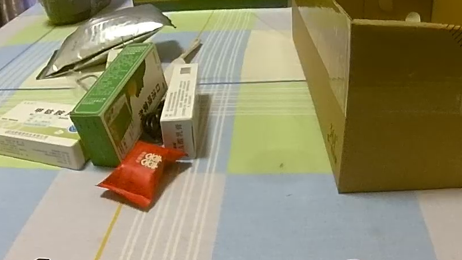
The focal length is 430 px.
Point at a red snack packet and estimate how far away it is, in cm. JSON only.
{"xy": [141, 174], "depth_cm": 31.0}
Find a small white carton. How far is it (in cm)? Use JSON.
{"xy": [180, 108], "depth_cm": 34.7}
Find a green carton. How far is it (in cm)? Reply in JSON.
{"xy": [117, 105], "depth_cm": 33.5}
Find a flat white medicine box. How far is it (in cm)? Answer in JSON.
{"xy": [32, 141], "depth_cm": 35.4}
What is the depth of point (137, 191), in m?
0.31
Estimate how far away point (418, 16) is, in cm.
50.9
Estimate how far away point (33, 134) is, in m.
0.36
